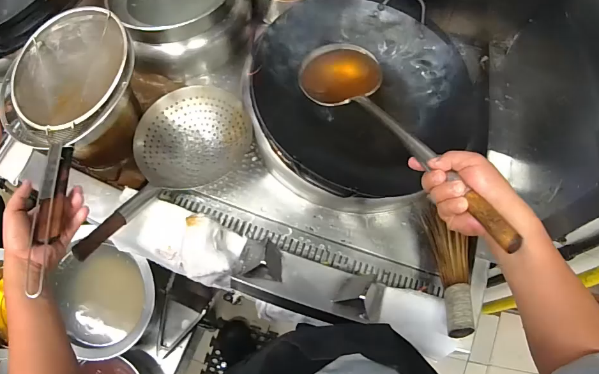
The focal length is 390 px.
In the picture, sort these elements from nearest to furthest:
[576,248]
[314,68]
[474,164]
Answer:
[474,164] → [576,248] → [314,68]

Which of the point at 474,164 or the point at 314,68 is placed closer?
the point at 474,164

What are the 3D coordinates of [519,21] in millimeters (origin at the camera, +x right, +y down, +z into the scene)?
(537, -382, 776)

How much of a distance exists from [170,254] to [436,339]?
1.583 feet

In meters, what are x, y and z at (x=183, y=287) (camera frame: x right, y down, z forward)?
(-0.446, 0.397, 1.454)

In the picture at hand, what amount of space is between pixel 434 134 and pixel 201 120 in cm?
47.8

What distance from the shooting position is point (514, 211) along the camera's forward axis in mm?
379

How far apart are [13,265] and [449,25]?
1006mm

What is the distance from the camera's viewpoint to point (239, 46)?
33.95 inches

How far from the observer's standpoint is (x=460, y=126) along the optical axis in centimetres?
76.6

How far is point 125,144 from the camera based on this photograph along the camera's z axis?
0.699 metres

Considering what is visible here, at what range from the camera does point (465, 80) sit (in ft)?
2.483

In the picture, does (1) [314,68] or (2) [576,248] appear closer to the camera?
(2) [576,248]

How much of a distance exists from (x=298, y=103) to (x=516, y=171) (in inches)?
18.52

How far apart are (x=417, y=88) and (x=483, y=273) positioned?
1.297 ft

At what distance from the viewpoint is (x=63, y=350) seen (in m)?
0.353

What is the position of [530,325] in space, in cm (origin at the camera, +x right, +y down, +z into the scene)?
(25.9, 15.9, 36.5)

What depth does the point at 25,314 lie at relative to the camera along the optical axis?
1.134ft

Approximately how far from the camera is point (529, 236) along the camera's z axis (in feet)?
1.186

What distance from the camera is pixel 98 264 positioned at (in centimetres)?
85.3

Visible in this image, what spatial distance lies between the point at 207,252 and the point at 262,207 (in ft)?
0.615

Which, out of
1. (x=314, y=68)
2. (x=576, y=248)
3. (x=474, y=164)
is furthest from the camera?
(x=314, y=68)
